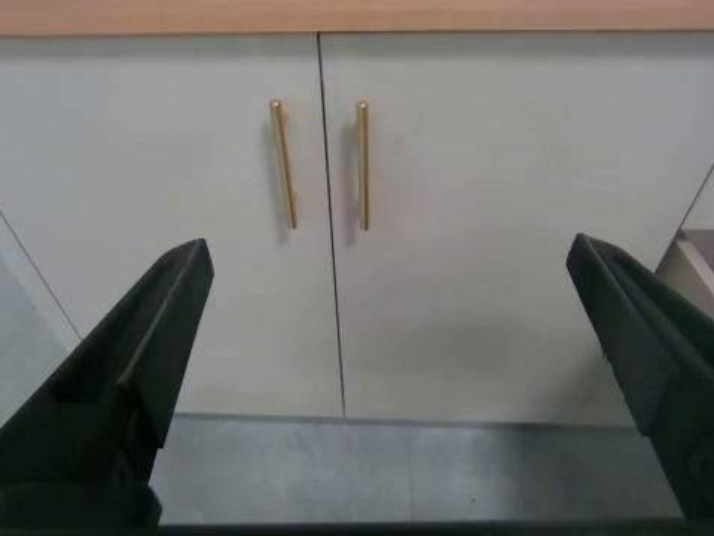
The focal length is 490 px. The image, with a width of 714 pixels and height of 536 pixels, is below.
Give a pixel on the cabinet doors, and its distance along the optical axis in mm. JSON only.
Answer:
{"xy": [322, 225], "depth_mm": 559}

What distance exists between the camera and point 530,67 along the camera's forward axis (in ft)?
1.409

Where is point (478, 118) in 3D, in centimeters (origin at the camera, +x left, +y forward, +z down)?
(-11.5, 46.5, -14.3)

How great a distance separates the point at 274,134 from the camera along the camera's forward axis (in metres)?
0.456

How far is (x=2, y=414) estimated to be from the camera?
2.041ft

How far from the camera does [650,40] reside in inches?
16.21

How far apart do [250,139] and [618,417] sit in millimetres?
750

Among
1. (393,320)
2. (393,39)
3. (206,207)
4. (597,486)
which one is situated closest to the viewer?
(393,39)

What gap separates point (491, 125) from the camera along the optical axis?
47.0cm

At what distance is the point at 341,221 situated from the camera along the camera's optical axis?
55.5 cm

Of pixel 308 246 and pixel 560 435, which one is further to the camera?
pixel 560 435

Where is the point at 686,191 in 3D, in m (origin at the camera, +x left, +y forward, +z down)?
(-0.355, 0.521, -0.083)

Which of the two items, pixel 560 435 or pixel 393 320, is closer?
pixel 393 320

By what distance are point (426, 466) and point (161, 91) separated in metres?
0.746

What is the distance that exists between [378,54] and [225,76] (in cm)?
13.9

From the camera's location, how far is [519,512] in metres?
0.824

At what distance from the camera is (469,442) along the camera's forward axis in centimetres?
91.4

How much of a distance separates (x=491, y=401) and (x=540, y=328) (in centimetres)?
19.0
